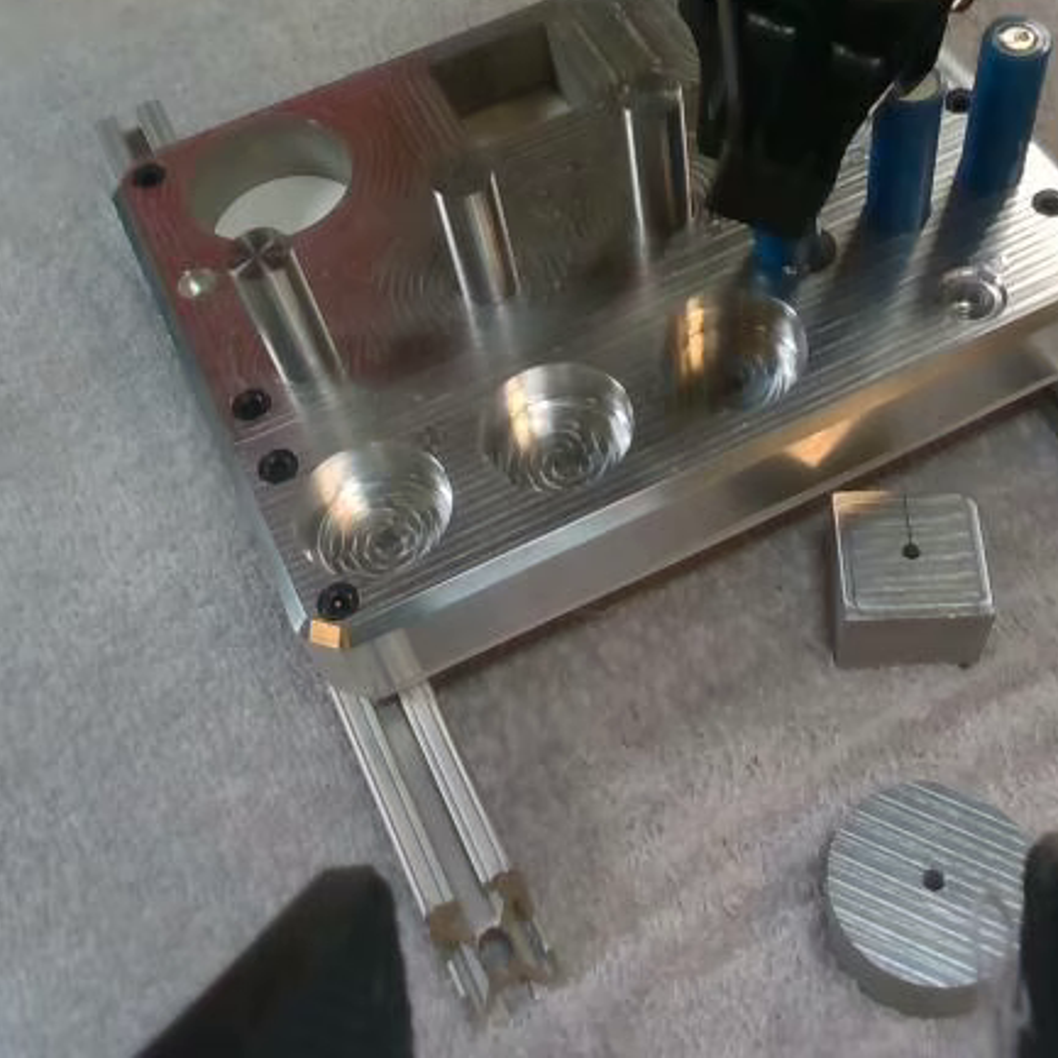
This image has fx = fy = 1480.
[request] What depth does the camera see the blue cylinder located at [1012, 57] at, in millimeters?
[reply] 386 mm
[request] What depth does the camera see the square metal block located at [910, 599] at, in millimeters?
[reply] 390 mm
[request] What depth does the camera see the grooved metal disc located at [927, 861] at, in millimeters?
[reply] 354 mm
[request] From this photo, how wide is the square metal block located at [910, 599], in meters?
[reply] 0.039 m
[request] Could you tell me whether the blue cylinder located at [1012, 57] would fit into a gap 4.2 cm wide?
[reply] yes
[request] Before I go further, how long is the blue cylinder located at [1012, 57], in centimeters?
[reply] 5.1 cm
